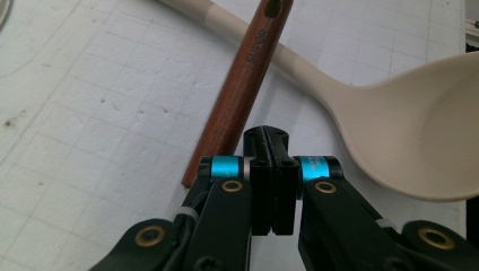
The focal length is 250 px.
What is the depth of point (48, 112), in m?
0.144
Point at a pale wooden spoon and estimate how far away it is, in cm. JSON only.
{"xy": [418, 136], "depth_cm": 13.9}
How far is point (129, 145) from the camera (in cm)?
13.9
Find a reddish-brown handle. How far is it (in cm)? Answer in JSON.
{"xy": [243, 85], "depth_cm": 11.8}
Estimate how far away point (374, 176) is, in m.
0.118
